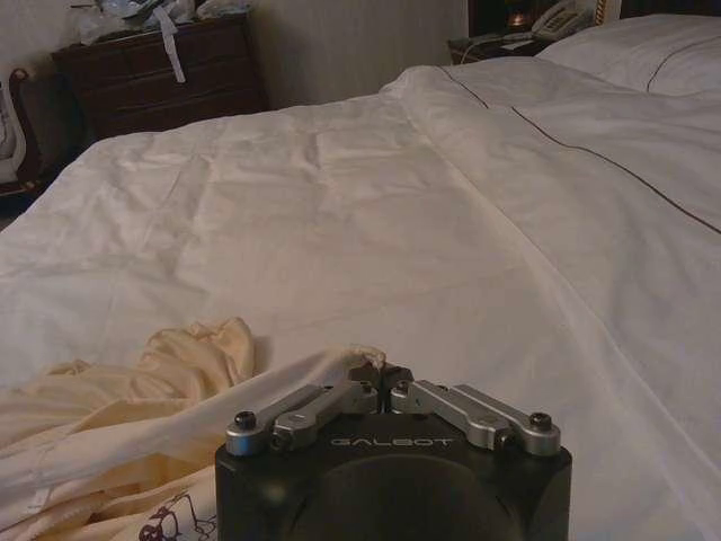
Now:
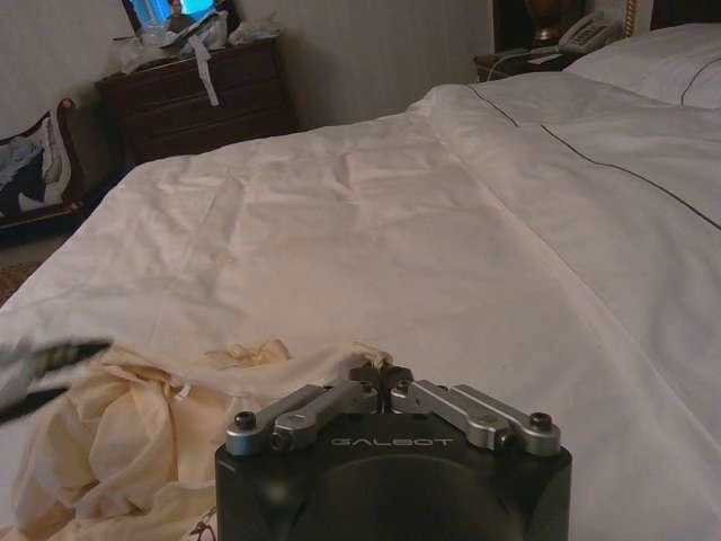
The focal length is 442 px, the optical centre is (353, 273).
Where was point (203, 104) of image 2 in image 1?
[169, 80]
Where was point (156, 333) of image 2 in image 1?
[111, 312]
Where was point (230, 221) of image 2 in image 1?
[194, 199]
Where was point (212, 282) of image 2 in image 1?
[173, 261]
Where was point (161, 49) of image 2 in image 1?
[124, 19]
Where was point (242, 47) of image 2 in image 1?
[211, 22]
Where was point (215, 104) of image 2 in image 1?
[182, 80]
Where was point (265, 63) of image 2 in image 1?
[235, 40]
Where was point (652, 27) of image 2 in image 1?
[621, 16]
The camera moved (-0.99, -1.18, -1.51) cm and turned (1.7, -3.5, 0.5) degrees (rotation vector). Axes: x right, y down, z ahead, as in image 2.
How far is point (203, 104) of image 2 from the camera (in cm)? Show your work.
In image 1: (169, 80)
Lens distortion: small
With the camera's turn undone = (169, 80) rotated by (-1.7, 3.5, -0.5) degrees = (200, 101)
Disparity in x = 200 − 203 = -3 px, too small to triangulate
Estimated depth ≈ 288.8 cm
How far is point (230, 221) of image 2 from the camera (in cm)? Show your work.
In image 1: (194, 199)
Lens distortion: small
With the camera's turn undone = (194, 199) rotated by (-1.7, 3.5, -0.5) degrees = (224, 215)
Disparity in x = 224 − 230 = -6 px, too small to triangulate
Estimated depth ≈ 104.0 cm
